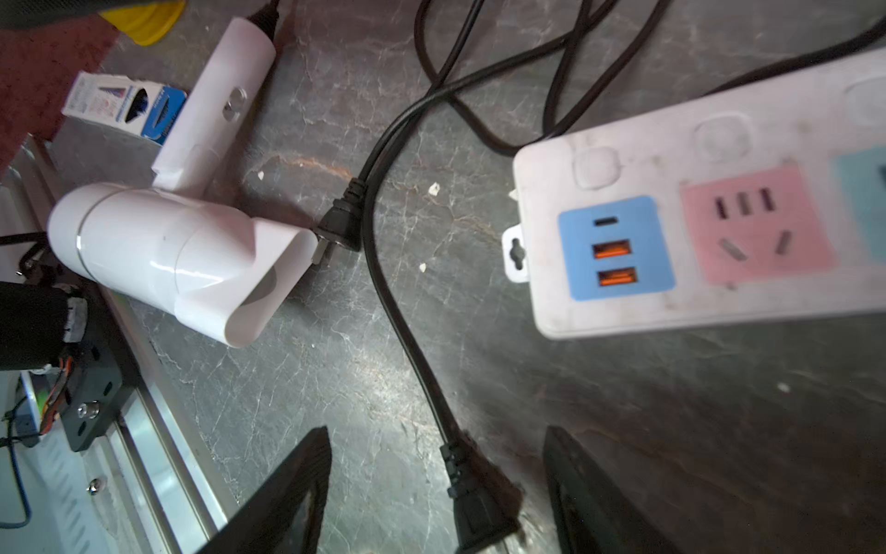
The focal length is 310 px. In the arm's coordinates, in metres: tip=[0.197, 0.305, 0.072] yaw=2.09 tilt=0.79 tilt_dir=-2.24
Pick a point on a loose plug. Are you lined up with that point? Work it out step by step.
Loose plug: at (479, 508)
Going straight down, the gripper lands at: (483, 417)
Error right in the image: about 0.001 m
Error up in the image: about -0.031 m
Image right, in the arm's axes = (cos(yaw), sin(yaw)) = (cos(2.09), sin(2.09)) = (-0.496, 0.868)
Image up, in the arm's axes = (-sin(yaw), cos(yaw)) = (-0.868, -0.496)
Move = error right * image right + error up * image up = 0.001 * (-0.496, 0.868) + (-0.031) * (-0.868, -0.496) = (0.026, 0.016) m
New position = tip + move = (0.197, 0.305) + (0.026, 0.016) = (0.223, 0.321) m
Length of the move = sqrt(0.026^2 + 0.016^2) = 0.031 m
Lined up (within 0.02 m)? 0.031 >= 0.02, so no
